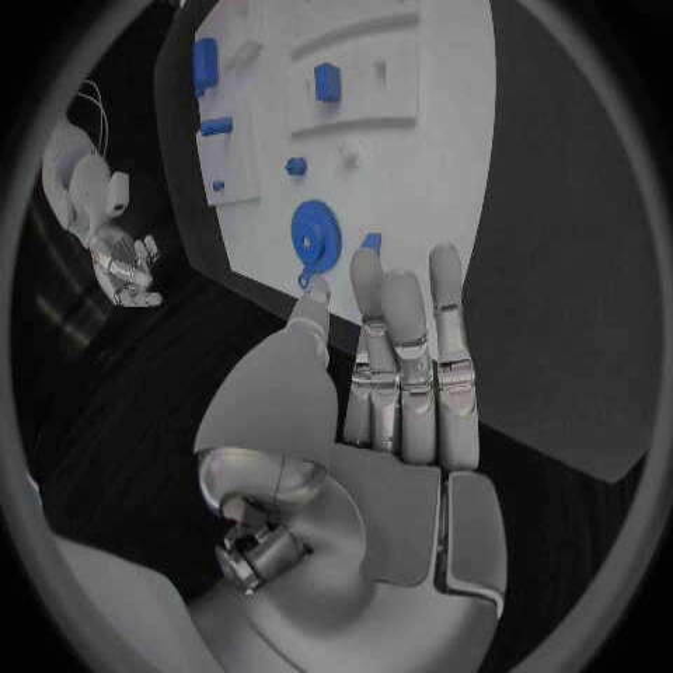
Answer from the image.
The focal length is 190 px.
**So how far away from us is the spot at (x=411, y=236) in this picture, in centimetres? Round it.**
14 centimetres.

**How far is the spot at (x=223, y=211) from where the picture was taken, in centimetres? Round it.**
26 centimetres.

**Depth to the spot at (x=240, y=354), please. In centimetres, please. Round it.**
74 centimetres.

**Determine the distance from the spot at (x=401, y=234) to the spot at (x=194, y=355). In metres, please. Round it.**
0.96 metres.

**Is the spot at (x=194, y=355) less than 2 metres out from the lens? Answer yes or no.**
Yes.

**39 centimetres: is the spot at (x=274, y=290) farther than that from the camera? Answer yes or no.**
No.

